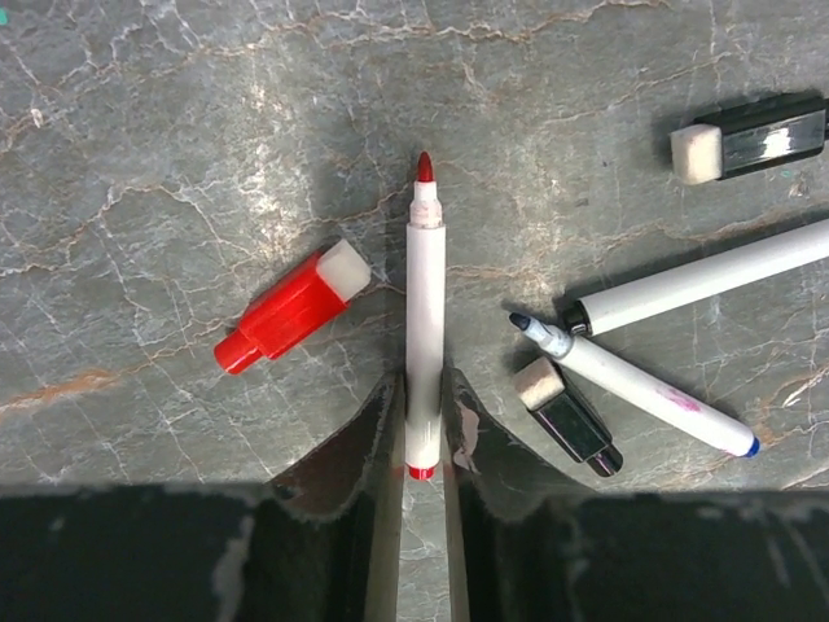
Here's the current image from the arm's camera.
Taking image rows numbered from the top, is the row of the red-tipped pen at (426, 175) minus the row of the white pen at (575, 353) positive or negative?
negative
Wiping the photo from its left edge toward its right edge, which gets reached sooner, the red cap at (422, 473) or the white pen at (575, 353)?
the red cap
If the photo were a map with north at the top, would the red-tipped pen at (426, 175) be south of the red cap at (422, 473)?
no
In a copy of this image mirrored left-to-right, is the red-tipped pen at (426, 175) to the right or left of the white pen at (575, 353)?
right
